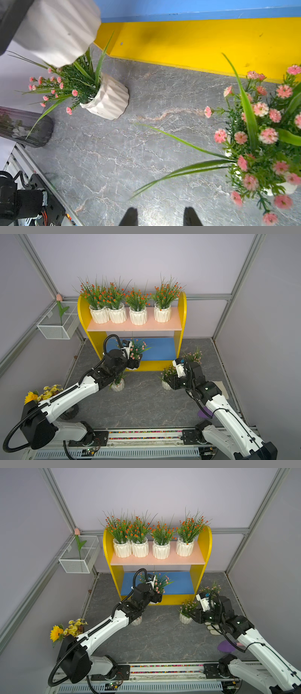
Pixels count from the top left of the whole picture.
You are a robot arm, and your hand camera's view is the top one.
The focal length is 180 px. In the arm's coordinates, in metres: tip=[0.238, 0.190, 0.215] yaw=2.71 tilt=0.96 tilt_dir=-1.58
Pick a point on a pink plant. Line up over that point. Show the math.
Pink plant: pixel (282, 138)
Spot straight below the gripper: (231, 205)
Error right in the picture ≈ 0.068 m
Error up in the picture ≈ 0.050 m
Picture right, in the arm's axes = (cos(yaw), sin(yaw)) = (cos(2.71), sin(2.71)) = (-0.908, 0.418)
Picture up, in the arm's axes = (-sin(yaw), cos(yaw)) = (-0.418, -0.908)
Move = error right * picture right + error up * picture up = 0.068 * (-0.908, 0.418) + 0.050 * (-0.418, -0.908) = (-0.083, -0.017) m
Goal = tip + move = (0.238, 0.190) + (-0.083, -0.017) = (0.155, 0.173) m
Length of the move = sqrt((-0.083)^2 + (-0.017)^2) = 0.085 m
Lined up before moving (within 0.02 m)? 0.085 >= 0.02, so no
